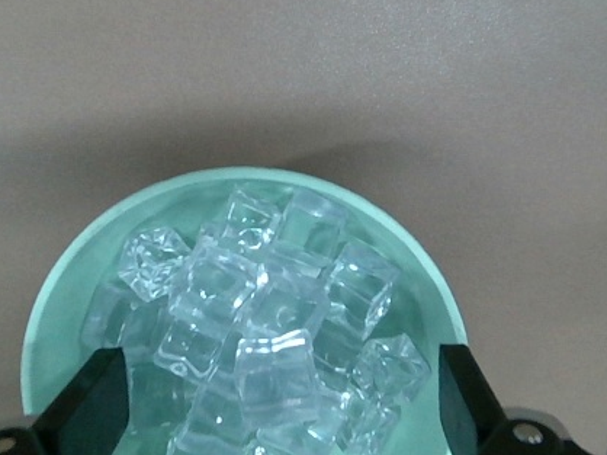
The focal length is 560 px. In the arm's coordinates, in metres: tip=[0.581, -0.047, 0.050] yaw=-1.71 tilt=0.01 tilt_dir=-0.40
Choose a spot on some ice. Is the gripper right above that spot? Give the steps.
Ice: at (276, 374)
Going straight down, the gripper lands at: (286, 322)
Gap right in the picture ≈ -0.004 m
Gap up in the picture ≈ -0.019 m
Picture right, in the arm's axes = (cos(yaw), sin(yaw)) = (cos(-1.71), sin(-1.71)) = (-0.139, -0.990)
Picture up, in the arm's axes = (-sin(yaw), cos(yaw)) = (0.990, -0.139)
Move = gap right · picture right + gap up · picture up = -0.004 · (-0.139, -0.990) + (-0.019) · (0.990, -0.139) = (-0.018, 0.007) m
New position = tip + move = (0.581, -0.047) + (-0.018, 0.007) = (0.563, -0.040) m
Length of the move = √((-0.018)² + 0.007²) = 0.019 m
Lined up (within 0.02 m)? 0.019 < 0.02, so yes
